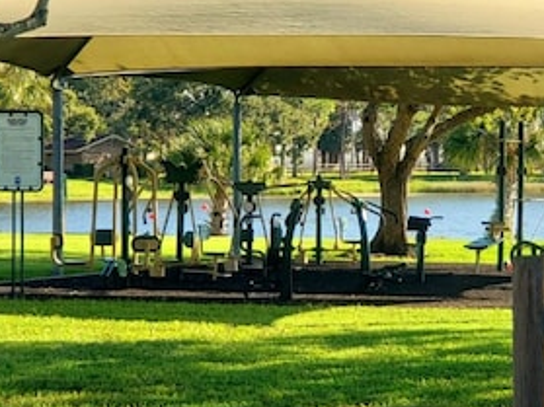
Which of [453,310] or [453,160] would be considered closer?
[453,310]

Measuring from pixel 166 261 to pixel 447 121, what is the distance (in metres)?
5.19

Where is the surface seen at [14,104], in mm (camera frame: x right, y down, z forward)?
(-6294, -2448, 38645)

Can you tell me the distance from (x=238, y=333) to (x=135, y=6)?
376 centimetres

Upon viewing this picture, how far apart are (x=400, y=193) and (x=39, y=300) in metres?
9.31

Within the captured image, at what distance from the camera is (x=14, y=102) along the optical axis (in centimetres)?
3842

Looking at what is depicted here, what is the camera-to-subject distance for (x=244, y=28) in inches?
528

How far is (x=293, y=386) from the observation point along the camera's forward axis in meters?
8.95

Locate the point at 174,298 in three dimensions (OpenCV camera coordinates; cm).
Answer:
(-93, 91, 1505)

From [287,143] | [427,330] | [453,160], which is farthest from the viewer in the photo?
[287,143]

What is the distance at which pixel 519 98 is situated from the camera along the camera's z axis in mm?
20010

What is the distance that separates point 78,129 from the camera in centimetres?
7158

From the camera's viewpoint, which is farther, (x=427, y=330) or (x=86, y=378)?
(x=427, y=330)

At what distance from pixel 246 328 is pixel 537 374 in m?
7.90

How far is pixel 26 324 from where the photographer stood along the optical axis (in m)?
12.8

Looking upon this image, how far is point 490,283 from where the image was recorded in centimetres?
1717

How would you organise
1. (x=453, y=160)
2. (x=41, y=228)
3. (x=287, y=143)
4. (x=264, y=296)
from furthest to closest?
1. (x=287, y=143)
2. (x=41, y=228)
3. (x=453, y=160)
4. (x=264, y=296)

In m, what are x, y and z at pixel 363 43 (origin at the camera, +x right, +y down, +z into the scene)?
(0.96, -1.68, 16.30)

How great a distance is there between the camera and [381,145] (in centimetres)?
2357

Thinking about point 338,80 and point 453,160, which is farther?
point 453,160

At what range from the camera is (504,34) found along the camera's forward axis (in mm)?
12802

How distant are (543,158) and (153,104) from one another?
44.1m

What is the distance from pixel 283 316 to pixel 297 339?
193 cm
